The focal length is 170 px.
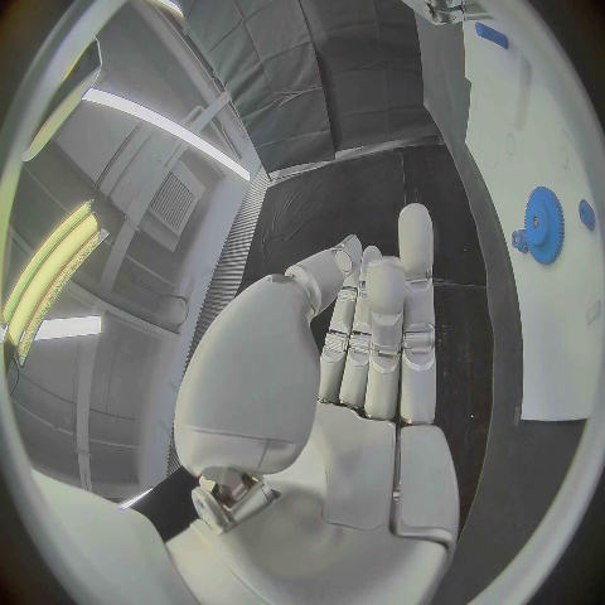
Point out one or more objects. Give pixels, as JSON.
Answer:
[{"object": "blue gear", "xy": [543, 226]}]

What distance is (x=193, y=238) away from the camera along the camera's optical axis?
1.495 meters

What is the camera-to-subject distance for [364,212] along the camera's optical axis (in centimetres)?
79.8

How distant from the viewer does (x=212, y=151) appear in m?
1.091

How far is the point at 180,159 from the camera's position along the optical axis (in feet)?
4.146

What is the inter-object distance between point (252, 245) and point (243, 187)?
809 mm

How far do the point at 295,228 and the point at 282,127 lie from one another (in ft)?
1.745

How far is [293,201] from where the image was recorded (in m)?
1.071

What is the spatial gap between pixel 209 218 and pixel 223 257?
0.618 m

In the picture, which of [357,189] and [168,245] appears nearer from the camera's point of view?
[357,189]

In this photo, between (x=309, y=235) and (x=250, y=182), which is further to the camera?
(x=250, y=182)

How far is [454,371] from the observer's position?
456mm

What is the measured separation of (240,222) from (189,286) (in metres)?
0.701

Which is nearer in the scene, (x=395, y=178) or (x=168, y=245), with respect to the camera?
(x=395, y=178)

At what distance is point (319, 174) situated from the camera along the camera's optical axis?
104.1 centimetres

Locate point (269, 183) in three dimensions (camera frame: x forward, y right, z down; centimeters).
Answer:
(129.5, -30.8, -81.4)

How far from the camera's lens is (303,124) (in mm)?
809

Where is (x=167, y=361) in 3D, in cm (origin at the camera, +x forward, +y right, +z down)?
(123.4, -126.0, 41.2)
